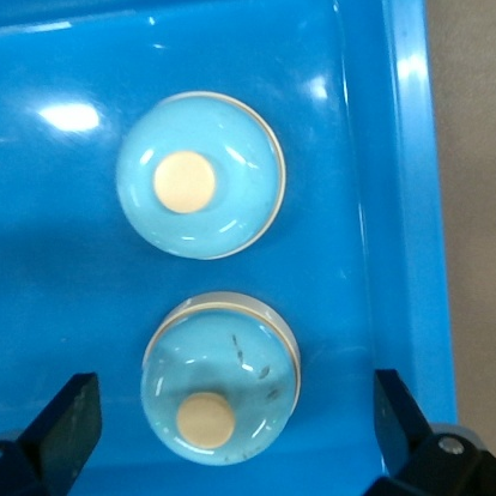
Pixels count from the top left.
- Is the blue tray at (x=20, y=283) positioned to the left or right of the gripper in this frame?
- Left, as far as I can tell.
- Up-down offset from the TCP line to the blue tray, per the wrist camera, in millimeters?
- Offset is 24 mm up.
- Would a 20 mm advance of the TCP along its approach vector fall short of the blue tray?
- yes
